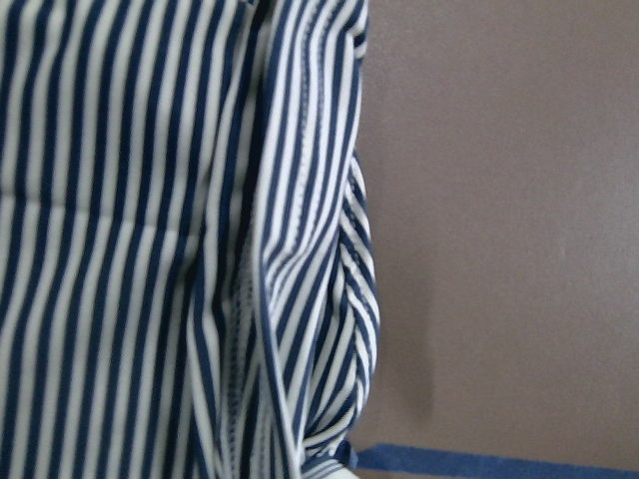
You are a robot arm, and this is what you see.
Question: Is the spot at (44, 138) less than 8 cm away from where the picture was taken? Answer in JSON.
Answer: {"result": false}

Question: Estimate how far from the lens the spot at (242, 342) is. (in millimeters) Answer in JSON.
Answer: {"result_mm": 143}

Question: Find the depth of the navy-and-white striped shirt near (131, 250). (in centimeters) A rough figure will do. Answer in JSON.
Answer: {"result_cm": 13}

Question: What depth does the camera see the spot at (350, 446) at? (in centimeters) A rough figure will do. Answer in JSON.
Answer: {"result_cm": 16}

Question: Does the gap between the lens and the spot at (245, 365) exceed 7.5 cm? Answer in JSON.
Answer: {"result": true}

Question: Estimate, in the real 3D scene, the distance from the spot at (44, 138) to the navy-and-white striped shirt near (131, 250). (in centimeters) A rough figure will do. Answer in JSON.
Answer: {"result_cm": 4}

